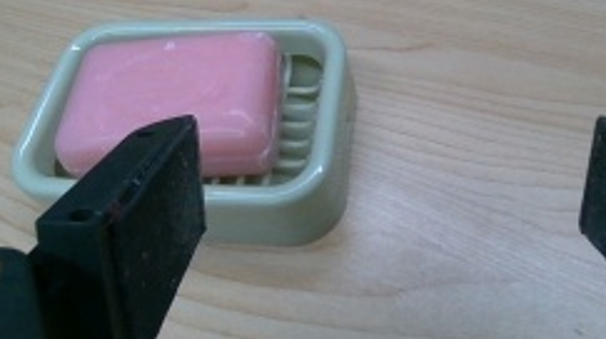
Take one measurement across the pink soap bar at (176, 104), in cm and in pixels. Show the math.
Actual size: about 7.8 cm
Edge pixels: (66, 104), (278, 104)
Size in pixels = 278 - 66 = 212 px
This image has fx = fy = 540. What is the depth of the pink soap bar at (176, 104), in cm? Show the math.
Depth = focal length * actual size / size in pixels = 540 * 7.8 / 212 = 19.9 cm
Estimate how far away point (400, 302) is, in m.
0.187
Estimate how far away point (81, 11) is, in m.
0.291
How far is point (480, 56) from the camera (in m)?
0.245
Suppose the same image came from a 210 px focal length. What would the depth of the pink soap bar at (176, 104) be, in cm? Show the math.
Depth = focal length * actual size / size in pixels = 210 * 7.8 / 212 = 7.7 cm
